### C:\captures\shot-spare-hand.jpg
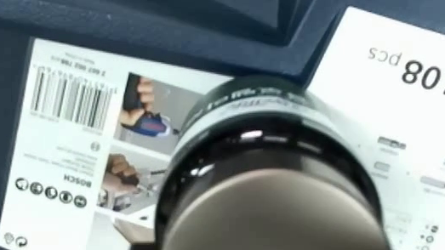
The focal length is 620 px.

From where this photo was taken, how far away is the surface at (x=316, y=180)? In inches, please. 5.4
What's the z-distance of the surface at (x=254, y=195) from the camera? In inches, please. 5.4
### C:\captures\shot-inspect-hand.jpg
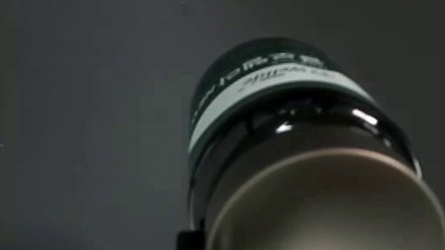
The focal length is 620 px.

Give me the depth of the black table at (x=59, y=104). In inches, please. 20.8
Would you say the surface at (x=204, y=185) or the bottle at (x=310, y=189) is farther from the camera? surface at (x=204, y=185)
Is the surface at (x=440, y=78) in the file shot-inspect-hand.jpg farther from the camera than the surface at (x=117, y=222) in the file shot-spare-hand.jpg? Yes.
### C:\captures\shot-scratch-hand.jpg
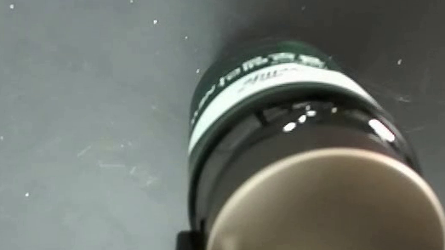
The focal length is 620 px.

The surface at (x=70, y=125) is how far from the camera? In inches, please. 11.7
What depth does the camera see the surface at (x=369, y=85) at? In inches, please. 11.5
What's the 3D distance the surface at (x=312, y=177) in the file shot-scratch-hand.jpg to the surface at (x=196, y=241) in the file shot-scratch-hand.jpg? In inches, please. 1.3
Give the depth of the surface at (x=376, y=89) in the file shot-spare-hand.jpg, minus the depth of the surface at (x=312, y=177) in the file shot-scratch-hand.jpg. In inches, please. 4.2
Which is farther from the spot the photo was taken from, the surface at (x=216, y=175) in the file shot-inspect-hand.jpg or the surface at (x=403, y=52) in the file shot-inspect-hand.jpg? surface at (x=403, y=52) in the file shot-inspect-hand.jpg
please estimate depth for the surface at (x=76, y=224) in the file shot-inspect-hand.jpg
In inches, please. 22.4
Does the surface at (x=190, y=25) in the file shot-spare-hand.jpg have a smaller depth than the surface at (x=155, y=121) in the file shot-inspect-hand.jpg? Yes.
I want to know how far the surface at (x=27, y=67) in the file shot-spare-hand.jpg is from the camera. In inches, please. 10.0
